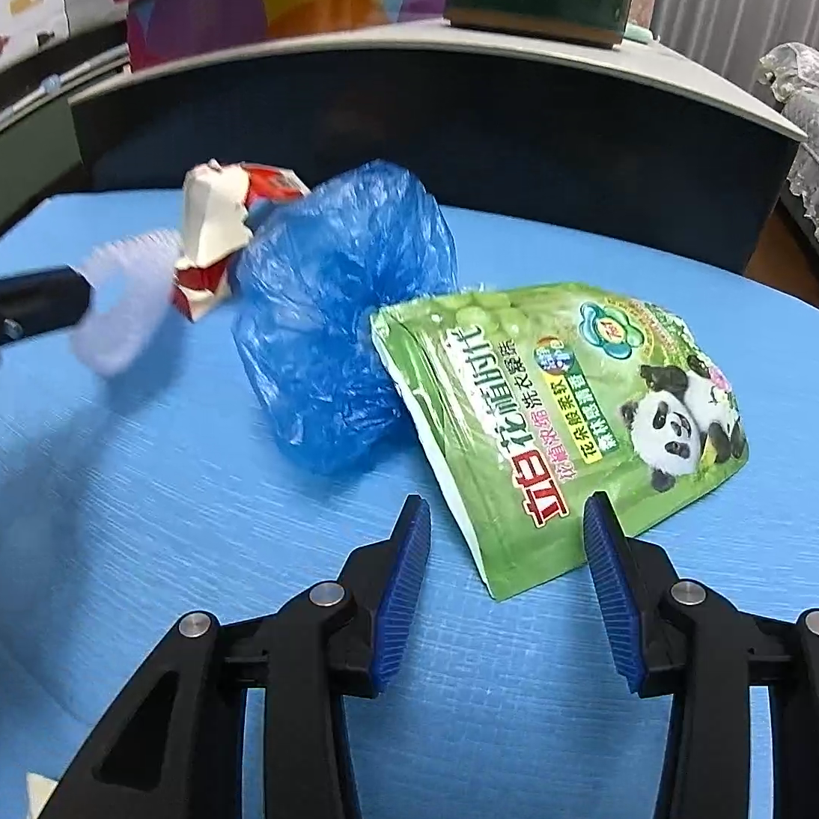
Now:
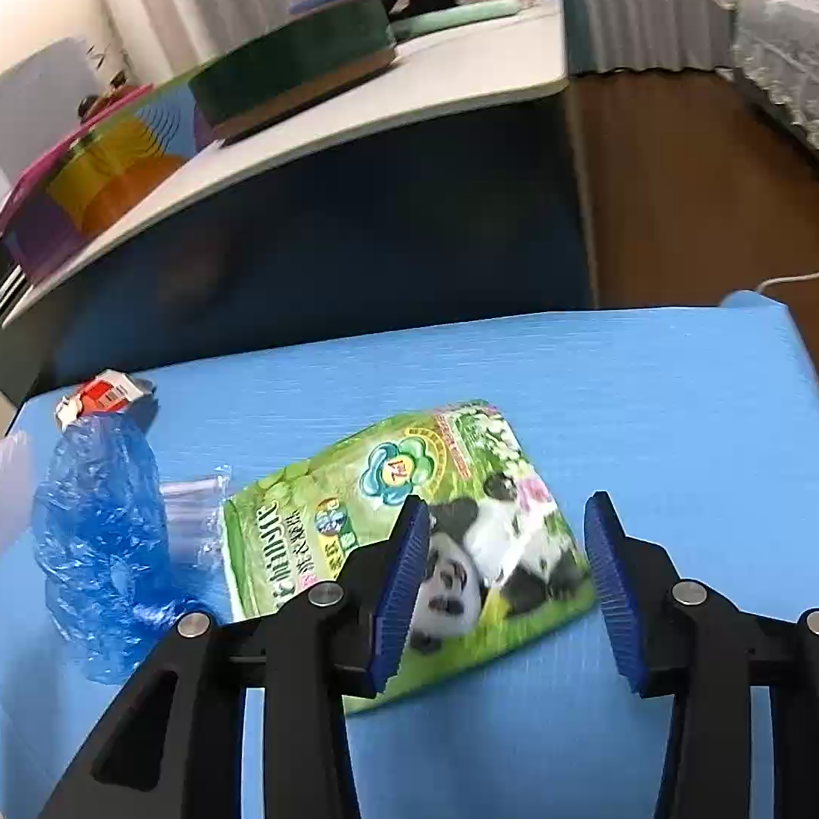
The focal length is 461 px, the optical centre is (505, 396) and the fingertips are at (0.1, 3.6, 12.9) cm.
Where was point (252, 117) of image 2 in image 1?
[491, 17]
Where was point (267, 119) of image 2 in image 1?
[501, 26]
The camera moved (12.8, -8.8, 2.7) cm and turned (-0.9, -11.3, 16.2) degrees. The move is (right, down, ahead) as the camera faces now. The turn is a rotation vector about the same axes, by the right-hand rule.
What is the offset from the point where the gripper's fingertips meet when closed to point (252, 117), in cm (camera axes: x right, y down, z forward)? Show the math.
Match in image 1: (491, 17)
Lens distortion: too large to triangulate
Estimated depth: about 20.6 cm
Right of the camera: about -15.1 cm
Down from the camera: about -16.6 cm
Offset = (right, down, depth) - fingertips = (-15.1, -16.6, 20.6) - (0.1, 3.6, 12.9) = (-15.2, -20.2, 7.7) cm
Between the fingers? no
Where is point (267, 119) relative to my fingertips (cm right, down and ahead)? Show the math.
Match in image 1: (501, 26)
Lens distortion: too large to triangulate
Estimated depth: about 20.8 cm
Right of the camera: about -14.0 cm
Down from the camera: about -16.3 cm
Offset = (right, down, depth) - fingertips = (-14.0, -16.3, 20.8) - (0.1, 3.6, 12.9) = (-14.1, -19.9, 7.9) cm
Between the fingers? no
